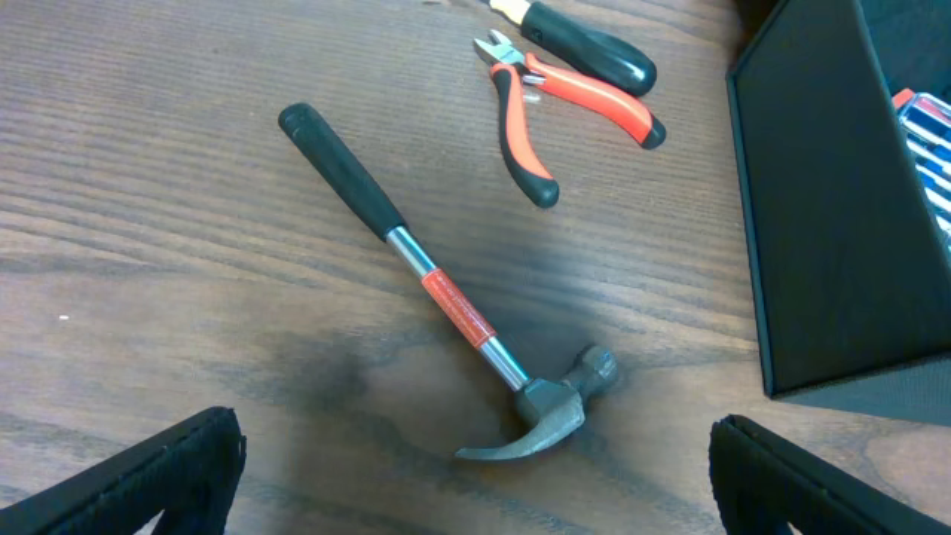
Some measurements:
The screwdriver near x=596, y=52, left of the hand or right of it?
right
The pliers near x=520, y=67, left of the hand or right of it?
right
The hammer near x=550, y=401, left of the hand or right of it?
right
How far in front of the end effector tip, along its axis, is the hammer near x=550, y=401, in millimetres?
~58 mm
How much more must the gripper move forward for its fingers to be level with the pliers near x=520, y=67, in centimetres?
~19.2 cm
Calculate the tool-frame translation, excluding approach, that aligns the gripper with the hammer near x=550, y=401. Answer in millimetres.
25 mm right, 42 mm down
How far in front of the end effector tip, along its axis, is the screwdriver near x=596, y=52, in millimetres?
~196 mm
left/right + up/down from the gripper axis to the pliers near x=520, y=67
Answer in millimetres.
21 mm right, 56 mm up
